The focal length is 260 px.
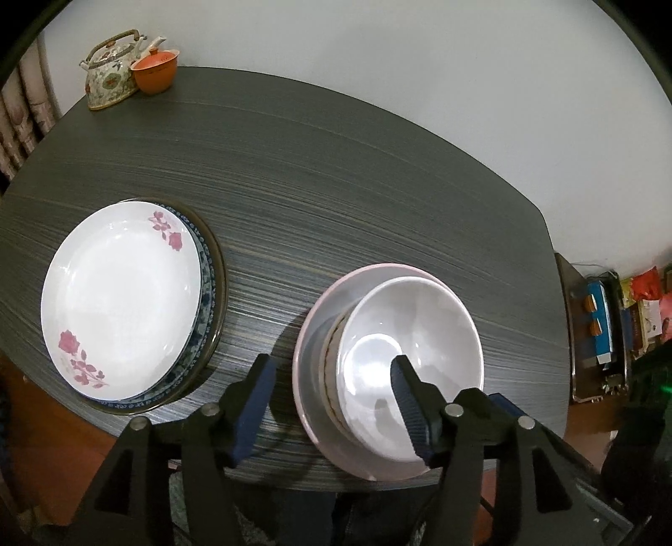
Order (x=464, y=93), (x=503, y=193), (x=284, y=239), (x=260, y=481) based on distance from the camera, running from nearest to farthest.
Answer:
(x=260, y=481), (x=284, y=239), (x=464, y=93), (x=503, y=193)

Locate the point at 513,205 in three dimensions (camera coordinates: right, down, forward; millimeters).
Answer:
(399, -183, 449)

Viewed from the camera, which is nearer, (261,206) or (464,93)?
(261,206)

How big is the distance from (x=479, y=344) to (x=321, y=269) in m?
0.16

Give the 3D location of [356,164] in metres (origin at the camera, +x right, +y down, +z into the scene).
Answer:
(0.033, -0.166, 0.319)

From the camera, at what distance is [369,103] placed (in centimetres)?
39.7

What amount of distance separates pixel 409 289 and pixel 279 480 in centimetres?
19.6

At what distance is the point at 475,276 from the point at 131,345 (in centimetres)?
40.6

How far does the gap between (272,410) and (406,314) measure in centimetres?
13.6

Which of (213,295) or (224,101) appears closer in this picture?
(213,295)

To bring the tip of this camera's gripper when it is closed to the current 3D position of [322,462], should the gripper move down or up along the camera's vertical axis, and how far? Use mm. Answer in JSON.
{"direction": "down", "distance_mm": 124}

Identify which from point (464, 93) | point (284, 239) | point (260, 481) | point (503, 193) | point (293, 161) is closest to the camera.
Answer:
point (260, 481)

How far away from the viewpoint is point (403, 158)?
0.36 meters

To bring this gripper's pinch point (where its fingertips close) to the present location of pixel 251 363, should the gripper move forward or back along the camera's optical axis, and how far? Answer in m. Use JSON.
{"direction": "forward", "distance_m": 0.077}

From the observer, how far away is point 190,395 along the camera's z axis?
7.17 inches

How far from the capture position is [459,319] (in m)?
0.17

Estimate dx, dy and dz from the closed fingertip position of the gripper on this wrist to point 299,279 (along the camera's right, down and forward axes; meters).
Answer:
(-0.031, -0.043, 0.114)

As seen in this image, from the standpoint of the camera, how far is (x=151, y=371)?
150mm

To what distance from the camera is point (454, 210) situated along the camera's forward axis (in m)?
0.36

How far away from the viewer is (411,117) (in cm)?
41.1

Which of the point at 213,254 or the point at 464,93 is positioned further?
the point at 464,93

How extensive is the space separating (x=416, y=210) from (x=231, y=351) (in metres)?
0.28

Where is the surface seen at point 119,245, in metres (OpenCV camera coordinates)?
(-0.193, -0.039, 0.175)

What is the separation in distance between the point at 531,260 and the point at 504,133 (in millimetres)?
269

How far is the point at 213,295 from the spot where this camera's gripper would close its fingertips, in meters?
0.11

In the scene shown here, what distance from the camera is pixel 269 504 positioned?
0.17 meters

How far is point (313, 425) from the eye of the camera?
12.7 centimetres
